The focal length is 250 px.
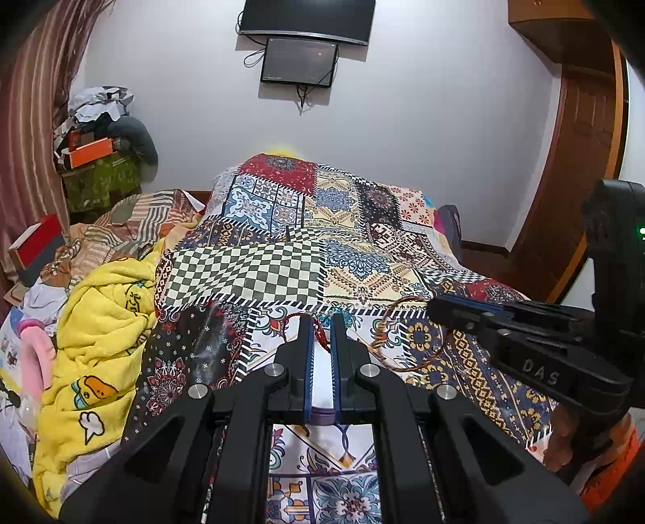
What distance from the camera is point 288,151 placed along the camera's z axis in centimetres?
140.7

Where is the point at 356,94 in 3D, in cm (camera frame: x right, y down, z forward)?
(19.9, -97.9, 122.6)

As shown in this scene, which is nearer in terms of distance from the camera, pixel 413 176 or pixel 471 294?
pixel 471 294

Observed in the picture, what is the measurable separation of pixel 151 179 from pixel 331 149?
126.4 cm

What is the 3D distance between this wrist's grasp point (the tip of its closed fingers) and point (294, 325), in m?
0.17

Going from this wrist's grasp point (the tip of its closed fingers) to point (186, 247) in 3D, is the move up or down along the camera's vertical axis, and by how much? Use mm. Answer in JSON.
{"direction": "up", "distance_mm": 63}

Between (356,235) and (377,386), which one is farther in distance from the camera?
(356,235)

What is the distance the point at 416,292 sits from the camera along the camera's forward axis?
0.36 m

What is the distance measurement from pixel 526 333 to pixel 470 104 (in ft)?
6.03

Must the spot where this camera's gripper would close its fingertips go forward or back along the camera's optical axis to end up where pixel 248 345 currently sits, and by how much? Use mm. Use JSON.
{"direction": "forward", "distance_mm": 122}

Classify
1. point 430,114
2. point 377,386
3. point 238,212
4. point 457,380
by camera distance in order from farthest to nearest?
point 430,114 > point 238,212 > point 457,380 > point 377,386

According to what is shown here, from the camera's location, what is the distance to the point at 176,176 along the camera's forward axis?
1.40m

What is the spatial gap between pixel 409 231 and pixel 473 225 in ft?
4.83

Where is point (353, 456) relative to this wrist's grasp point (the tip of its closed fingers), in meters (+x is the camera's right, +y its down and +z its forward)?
(0.027, 0.138, 0.036)

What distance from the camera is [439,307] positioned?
0.499ft

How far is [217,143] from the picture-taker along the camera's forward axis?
1.32 meters

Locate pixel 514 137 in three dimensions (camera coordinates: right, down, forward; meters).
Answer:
(1.512, -0.973, 1.344)

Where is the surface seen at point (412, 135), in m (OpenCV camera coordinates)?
(0.574, -0.805, 1.381)

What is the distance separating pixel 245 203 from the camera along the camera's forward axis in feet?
1.93

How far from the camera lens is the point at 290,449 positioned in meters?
0.17

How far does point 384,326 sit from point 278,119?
1380 millimetres

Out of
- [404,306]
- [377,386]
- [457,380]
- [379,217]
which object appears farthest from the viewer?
[379,217]

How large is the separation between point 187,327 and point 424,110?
5.459 feet

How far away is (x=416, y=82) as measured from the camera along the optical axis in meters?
1.17

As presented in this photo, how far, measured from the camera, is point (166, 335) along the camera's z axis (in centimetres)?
27.7

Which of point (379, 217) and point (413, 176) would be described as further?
point (413, 176)

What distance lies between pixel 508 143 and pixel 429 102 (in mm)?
787
